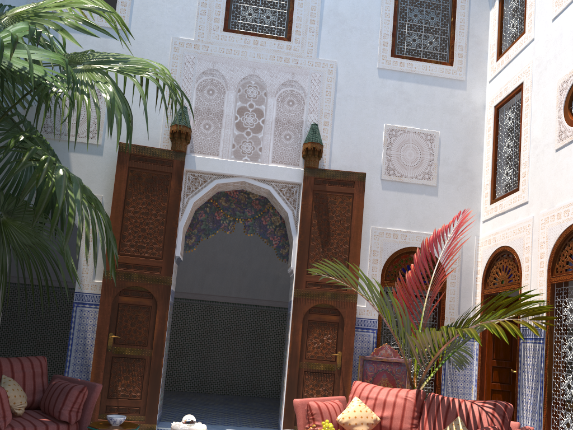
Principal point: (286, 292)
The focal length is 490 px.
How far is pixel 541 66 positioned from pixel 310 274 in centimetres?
255

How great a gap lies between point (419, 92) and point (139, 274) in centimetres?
320

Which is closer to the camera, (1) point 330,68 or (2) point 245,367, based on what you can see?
(1) point 330,68

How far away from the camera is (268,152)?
15.0ft

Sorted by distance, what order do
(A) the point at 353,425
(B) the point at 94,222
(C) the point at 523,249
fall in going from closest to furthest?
1. (A) the point at 353,425
2. (B) the point at 94,222
3. (C) the point at 523,249

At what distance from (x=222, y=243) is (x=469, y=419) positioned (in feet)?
16.3

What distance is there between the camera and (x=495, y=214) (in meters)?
4.48

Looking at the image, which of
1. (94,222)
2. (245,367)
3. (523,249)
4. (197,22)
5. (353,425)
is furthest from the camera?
(245,367)

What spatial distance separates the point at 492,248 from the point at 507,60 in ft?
5.73

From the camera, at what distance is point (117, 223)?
423 centimetres

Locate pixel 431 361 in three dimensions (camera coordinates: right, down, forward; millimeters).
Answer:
(986, 468, 3330)

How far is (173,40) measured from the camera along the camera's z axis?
4549 millimetres

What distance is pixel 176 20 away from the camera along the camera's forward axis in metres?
4.58

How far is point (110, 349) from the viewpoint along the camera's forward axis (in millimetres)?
4141

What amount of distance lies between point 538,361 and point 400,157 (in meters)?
2.24

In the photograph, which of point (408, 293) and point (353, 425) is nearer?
point (353, 425)

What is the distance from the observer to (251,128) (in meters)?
4.56

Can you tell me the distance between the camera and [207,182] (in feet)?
14.7

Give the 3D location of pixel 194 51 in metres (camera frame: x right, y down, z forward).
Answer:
(-0.86, -2.24, 4.56)

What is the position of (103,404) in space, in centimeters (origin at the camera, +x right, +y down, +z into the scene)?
(-153, 94, 410)

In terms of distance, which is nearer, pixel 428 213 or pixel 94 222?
pixel 94 222

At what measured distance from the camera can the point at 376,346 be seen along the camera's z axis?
4.52 metres

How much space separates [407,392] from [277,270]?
13.9 feet
